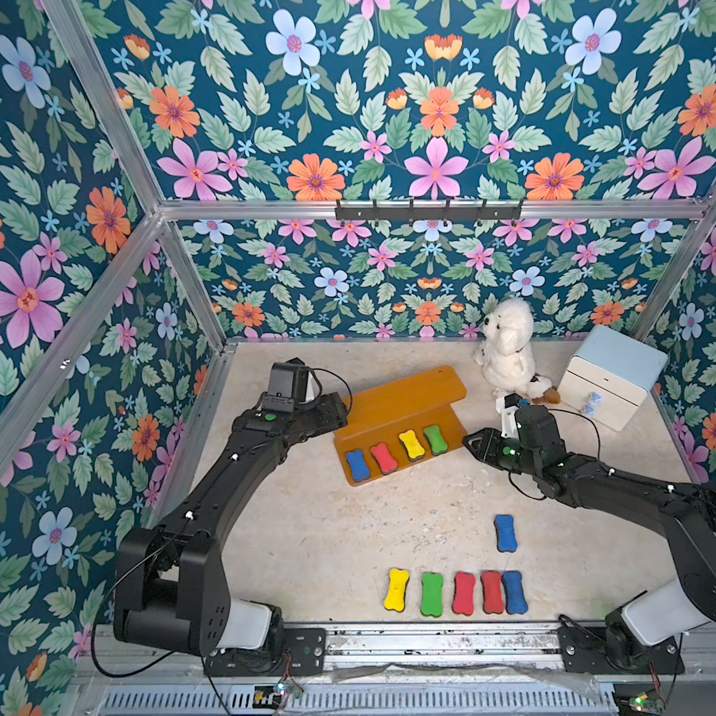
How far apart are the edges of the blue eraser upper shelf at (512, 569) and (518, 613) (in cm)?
7.4
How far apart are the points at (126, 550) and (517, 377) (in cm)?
85.9
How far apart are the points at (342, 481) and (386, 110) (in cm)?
74.9
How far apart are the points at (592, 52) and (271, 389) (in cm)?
78.1
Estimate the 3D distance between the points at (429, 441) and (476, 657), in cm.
42.3
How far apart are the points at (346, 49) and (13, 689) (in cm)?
110.9
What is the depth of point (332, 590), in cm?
82.4
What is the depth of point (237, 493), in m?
0.512
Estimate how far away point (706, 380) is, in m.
0.993
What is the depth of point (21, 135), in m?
0.648
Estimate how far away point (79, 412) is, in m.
0.765
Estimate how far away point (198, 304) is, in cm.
114.5
